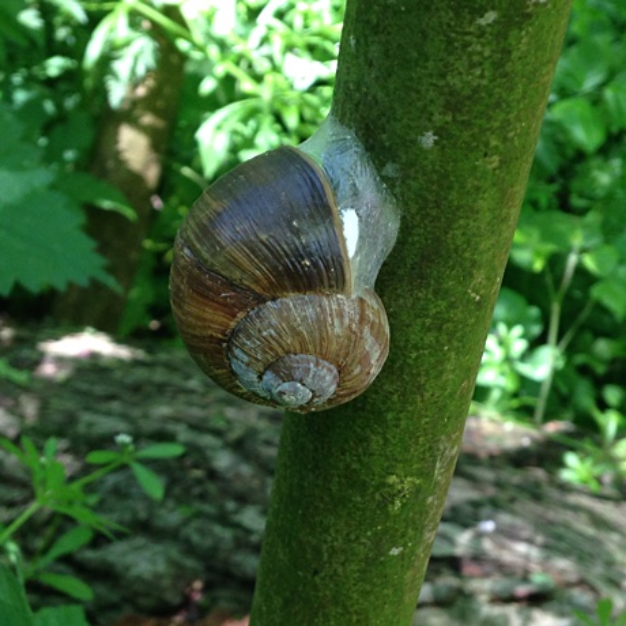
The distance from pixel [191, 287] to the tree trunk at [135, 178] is 15.6 in.
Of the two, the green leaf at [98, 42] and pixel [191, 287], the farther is the green leaf at [98, 42].
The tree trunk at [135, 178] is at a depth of 27.7 in.
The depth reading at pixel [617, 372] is 30.3 in.
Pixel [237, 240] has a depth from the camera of 12.5 in.
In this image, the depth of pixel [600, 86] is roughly 23.2 in.
